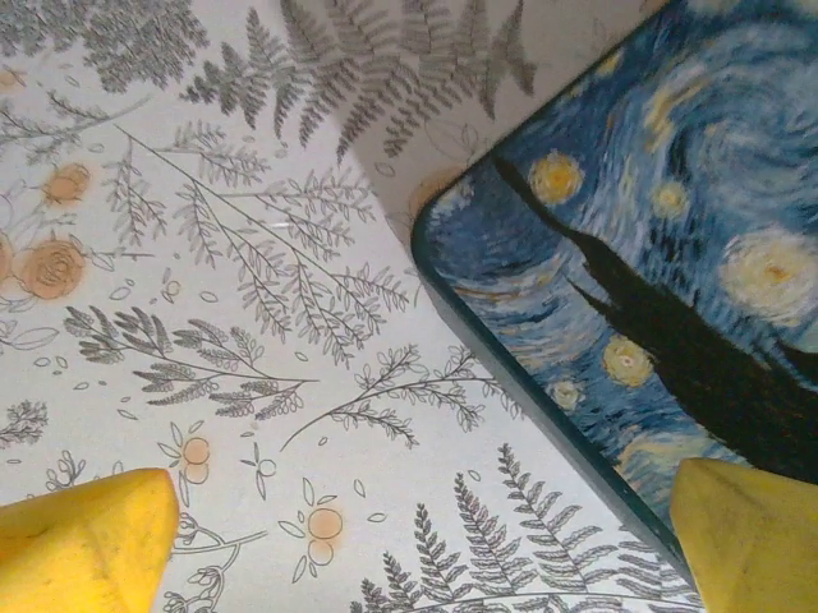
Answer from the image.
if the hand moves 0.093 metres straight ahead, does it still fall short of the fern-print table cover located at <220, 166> yes
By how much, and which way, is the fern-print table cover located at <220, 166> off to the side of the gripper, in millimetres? 87 millimetres left
